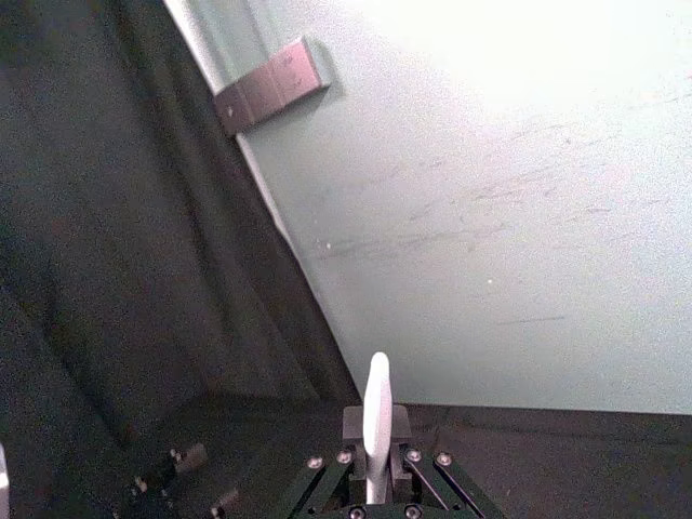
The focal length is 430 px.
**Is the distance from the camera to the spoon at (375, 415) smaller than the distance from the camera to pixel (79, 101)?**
Yes.

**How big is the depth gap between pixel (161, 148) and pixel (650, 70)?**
31cm.

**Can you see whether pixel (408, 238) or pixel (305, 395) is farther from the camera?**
Pixel (305, 395).

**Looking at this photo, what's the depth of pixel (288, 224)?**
99cm.

